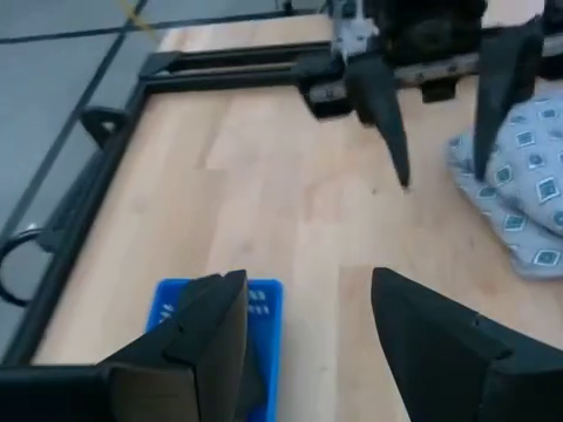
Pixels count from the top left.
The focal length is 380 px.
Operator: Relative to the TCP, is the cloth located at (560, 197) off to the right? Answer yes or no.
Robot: yes
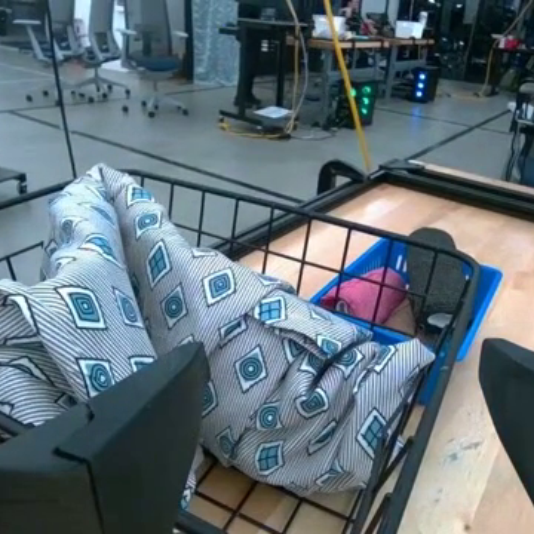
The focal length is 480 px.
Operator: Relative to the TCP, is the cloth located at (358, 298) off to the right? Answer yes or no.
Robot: yes
